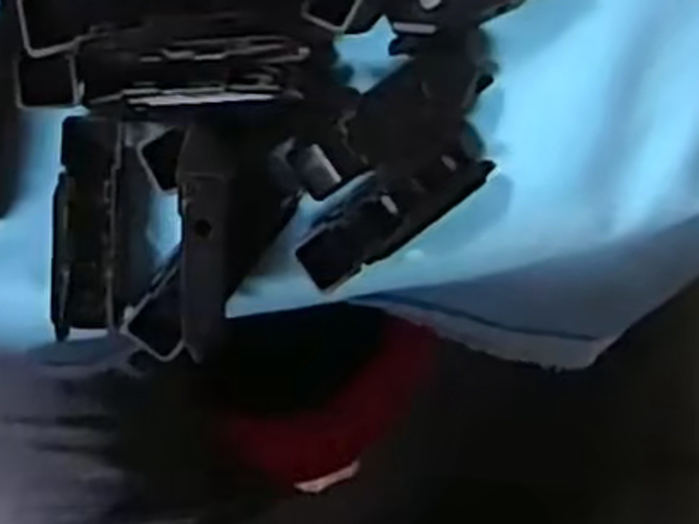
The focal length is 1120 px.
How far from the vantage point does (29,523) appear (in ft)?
1.96

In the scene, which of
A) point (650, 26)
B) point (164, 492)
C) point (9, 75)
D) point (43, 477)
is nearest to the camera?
point (9, 75)

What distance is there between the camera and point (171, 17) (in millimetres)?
327

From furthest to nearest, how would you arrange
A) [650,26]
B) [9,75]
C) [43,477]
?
1. [43,477]
2. [650,26]
3. [9,75]

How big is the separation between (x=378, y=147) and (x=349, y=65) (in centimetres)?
2.9

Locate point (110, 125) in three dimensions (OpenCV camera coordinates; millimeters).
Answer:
(-72, -41, 334)

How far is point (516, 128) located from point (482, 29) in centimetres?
3.3

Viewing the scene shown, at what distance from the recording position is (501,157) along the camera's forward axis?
36.0 cm

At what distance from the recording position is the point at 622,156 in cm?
36.6

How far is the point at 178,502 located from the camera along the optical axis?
698 millimetres

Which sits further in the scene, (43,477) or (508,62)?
(43,477)

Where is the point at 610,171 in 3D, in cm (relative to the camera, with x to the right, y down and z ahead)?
(8.5, -2.9, 36.7)

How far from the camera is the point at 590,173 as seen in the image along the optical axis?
1.196 feet

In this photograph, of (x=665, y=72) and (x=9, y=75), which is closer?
(x=9, y=75)

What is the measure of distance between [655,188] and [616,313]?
0.11 m

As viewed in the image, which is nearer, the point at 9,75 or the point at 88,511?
the point at 9,75

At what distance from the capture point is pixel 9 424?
59.9cm

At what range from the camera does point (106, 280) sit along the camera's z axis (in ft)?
1.12

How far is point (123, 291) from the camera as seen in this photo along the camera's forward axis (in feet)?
1.13

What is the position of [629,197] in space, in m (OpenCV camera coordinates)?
(0.091, -0.021, 0.368)

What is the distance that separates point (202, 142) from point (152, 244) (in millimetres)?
47

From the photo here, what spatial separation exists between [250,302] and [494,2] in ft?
0.40

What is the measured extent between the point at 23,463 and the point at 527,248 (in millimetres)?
349
